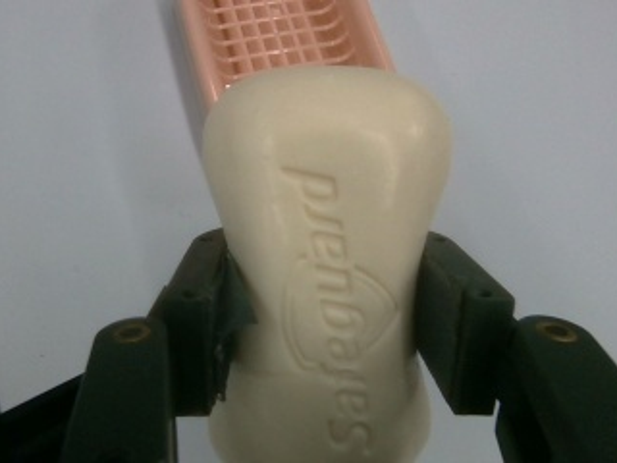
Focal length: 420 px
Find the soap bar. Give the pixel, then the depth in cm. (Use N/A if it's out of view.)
(x=326, y=253), 8.2 centimetres
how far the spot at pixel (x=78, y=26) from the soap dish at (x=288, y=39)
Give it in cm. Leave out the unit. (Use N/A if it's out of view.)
10.4
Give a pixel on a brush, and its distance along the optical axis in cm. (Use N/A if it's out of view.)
N/A
